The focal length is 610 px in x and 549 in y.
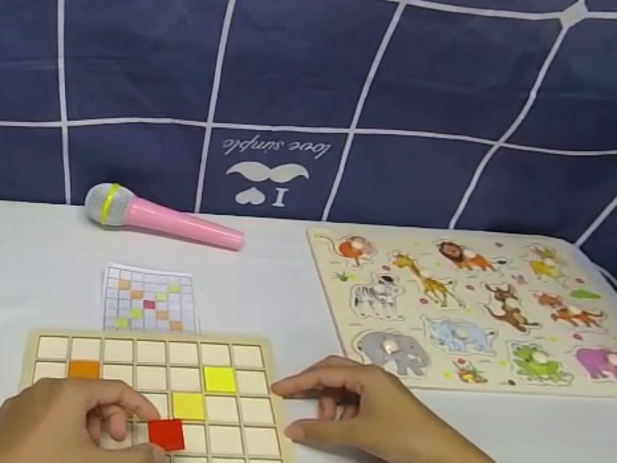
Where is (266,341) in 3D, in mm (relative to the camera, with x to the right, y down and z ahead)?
(-39, 113, 583)

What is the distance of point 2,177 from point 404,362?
18.13 inches

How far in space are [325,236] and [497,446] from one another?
28.0 centimetres

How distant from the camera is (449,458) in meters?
0.473

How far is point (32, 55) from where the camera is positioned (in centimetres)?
52.7

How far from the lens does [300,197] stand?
2.396ft

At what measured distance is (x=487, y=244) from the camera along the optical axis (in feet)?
2.572

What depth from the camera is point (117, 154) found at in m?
0.647

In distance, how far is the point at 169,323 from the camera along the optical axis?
22.40 inches

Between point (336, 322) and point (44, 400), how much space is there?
0.311 m

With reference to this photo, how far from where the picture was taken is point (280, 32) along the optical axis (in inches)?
22.82

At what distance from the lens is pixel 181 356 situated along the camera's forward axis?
0.543 m

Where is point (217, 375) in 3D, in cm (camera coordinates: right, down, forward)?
(-7.9, 14.0, 53.6)

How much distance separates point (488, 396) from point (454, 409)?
0.126ft

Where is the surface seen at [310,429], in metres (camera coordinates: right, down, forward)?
(0.000, 0.172, 0.502)

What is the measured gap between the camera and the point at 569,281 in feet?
2.499

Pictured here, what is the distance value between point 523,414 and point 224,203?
1.192 feet

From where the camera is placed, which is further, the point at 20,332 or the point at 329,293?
the point at 329,293

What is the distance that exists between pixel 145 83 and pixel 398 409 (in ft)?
1.293
